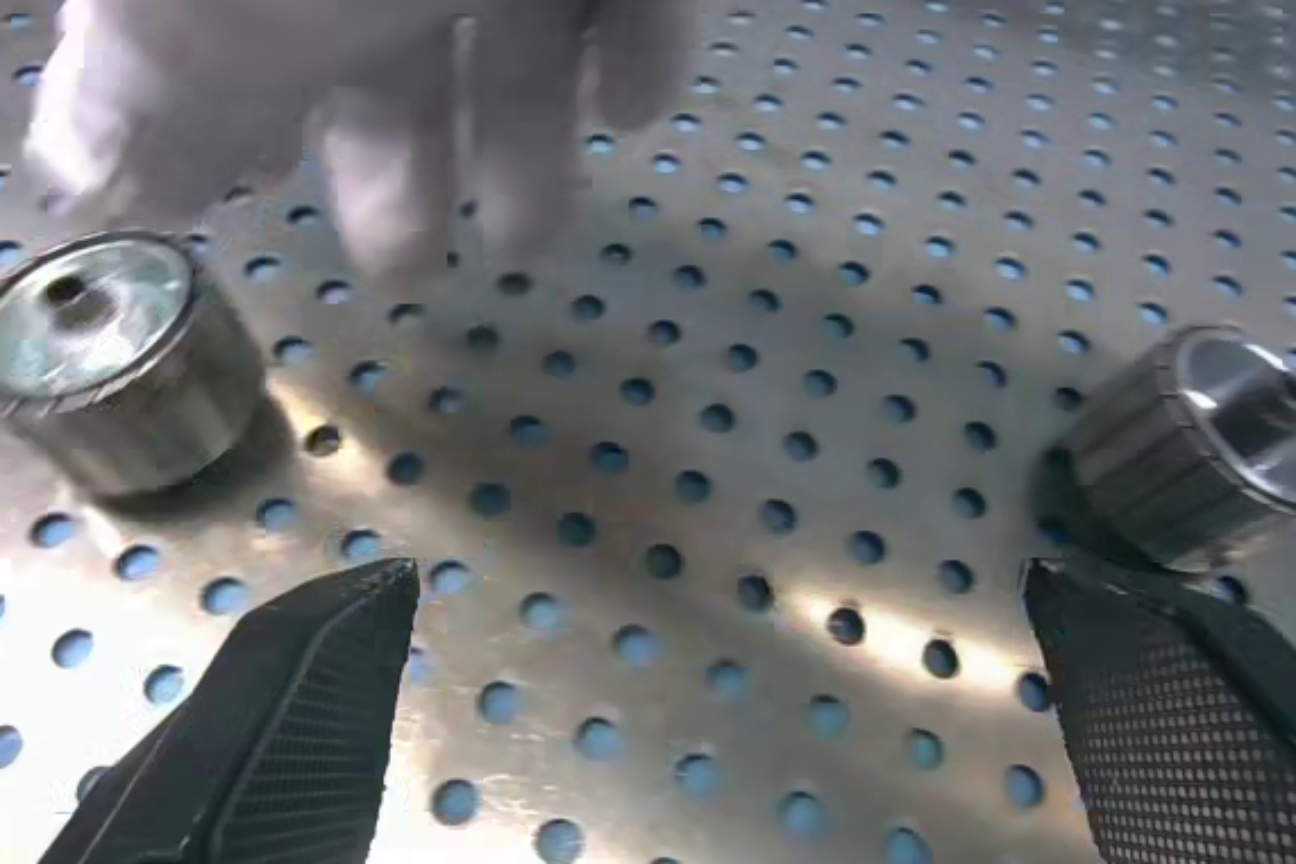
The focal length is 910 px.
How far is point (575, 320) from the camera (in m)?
0.179
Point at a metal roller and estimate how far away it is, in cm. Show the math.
Pixel: (107, 348)
Edges: (39, 257), (191, 474)
Size in pixels = √((191 - 39)² + (474 - 257)²) = 265 px
Physical size ≈ 4.0 cm
Distance = focal length × physical size / size in pixels = 910 × 4.0 / 265 = 13.7 cm
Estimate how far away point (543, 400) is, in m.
0.168
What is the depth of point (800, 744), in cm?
13.9
